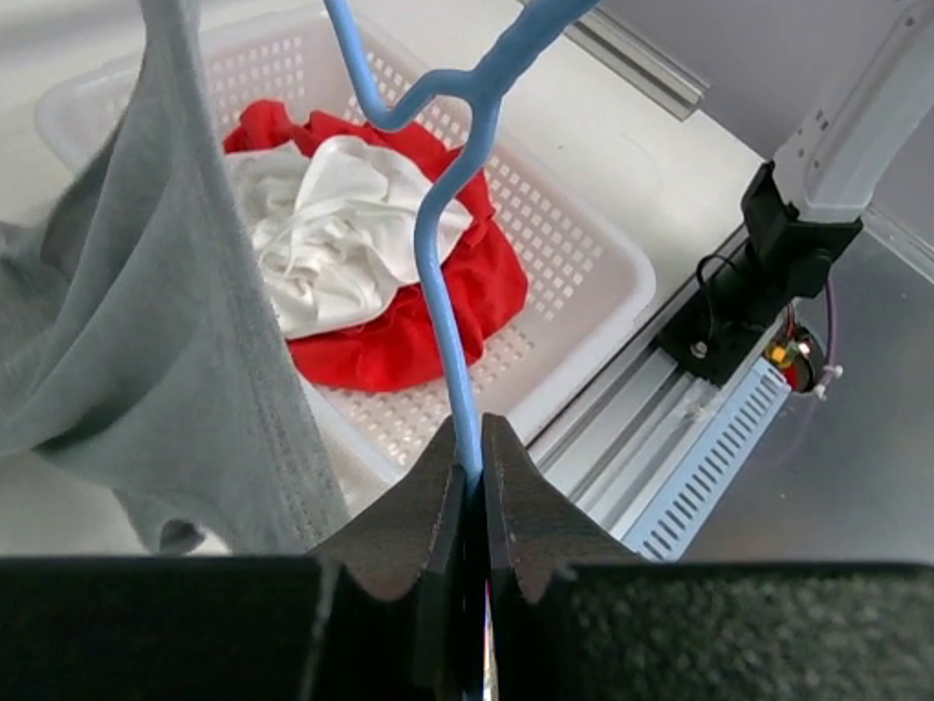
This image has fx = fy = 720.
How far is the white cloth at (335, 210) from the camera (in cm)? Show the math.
Actual size: about 10.9 cm
Opposite edges: (322, 146), (360, 323)
Size in pixels = sqrt((360 - 322)^2 + (323 - 146)^2) = 181 px
Distance = focal length * actual size / size in pixels = 720 * 10.9 / 181 = 43.4 cm
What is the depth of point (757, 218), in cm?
56.2
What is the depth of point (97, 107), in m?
0.450
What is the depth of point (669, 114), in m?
0.819
